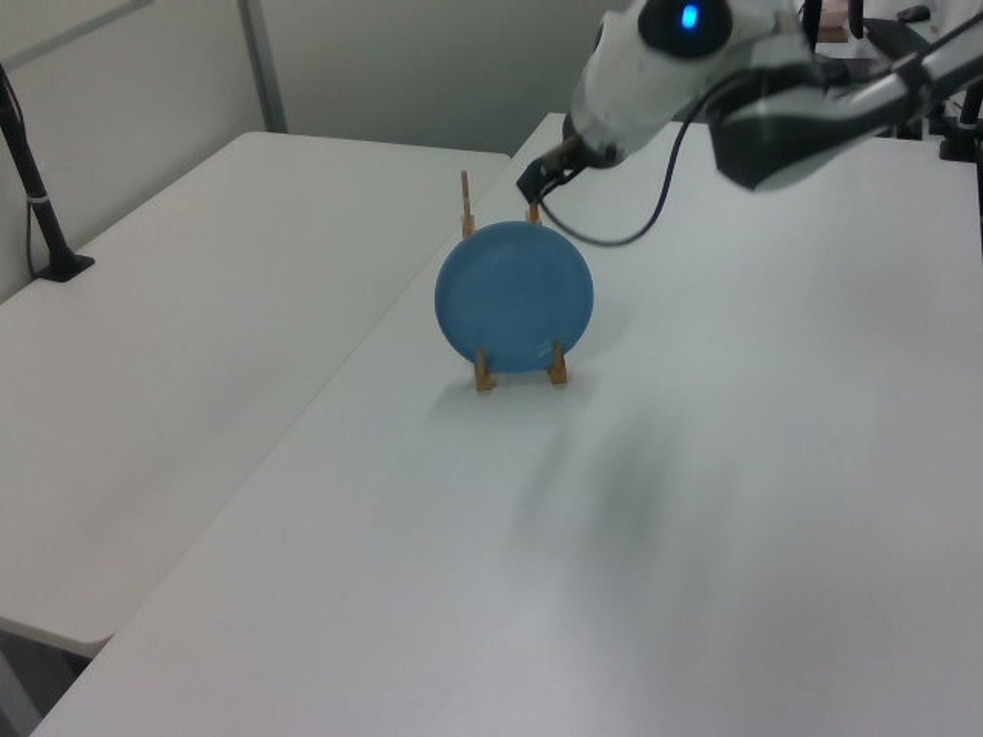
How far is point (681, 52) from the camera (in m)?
0.711
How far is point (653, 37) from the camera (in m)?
0.714
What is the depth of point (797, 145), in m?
0.751
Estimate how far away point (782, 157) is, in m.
0.758
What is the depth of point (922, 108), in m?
0.768
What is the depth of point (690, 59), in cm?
71.3
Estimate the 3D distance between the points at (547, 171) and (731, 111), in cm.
21.5
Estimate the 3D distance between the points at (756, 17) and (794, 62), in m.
0.049
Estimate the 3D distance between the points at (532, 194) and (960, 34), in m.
0.409
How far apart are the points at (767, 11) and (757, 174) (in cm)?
12.8
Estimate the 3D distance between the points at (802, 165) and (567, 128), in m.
0.241
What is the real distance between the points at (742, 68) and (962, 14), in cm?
17.2
